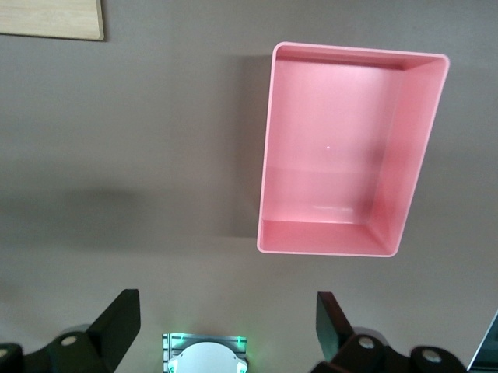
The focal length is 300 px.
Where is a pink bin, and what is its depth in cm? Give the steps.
Location: (352, 110)
Edge pixels: (265, 146), (421, 159)
Size in the image = sqrt((421 - 265)**2 + (159 - 146)**2) = 157 px
Physical size ~ 24.9 cm
Distance = focal length * physical size / size in the image = 300 * 24.9 / 157 = 47.6 cm
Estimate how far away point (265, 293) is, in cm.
65.7
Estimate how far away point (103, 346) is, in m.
0.114
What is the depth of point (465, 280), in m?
0.658
